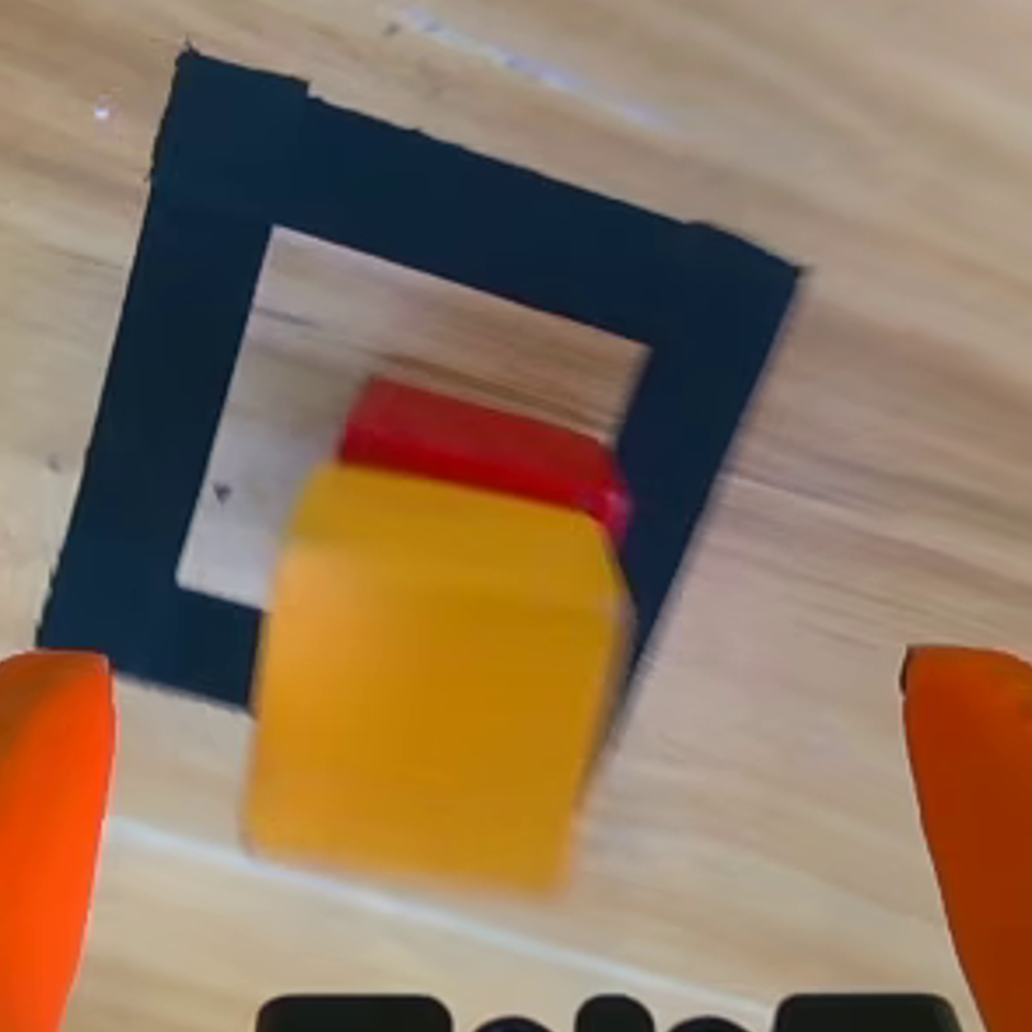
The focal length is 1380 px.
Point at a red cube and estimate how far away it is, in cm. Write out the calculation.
Pixel: (484, 439)
Edges: (352, 415), (624, 496)
Apparent span = √((624 − 352)² + (496 − 415)²) = 284 px
Real span ≈ 4.2 cm
Distance = focal length × real span ÷ apparent span = 1380 × 4.2 ÷ 284 = 20.4 cm
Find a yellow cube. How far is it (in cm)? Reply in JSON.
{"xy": [432, 669], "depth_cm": 15.4}
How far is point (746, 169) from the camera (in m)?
0.21
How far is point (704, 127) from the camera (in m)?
0.21
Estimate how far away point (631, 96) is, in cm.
20.9
